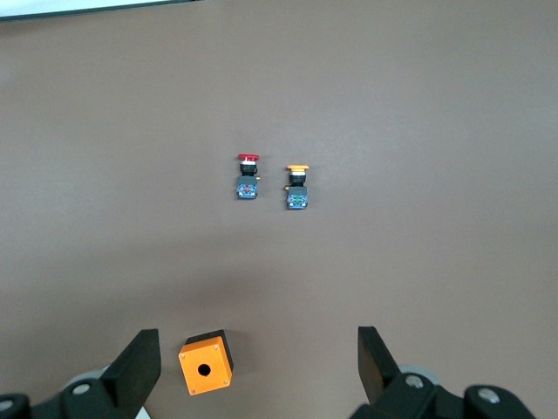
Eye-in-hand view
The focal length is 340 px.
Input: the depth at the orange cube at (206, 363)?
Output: Around 57.5 cm
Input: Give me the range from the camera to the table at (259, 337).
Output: Around 64.0 cm
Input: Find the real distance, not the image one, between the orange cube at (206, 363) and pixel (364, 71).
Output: Around 58.7 cm
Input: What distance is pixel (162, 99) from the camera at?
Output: Around 60.5 cm
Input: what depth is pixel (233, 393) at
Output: Around 64.7 cm
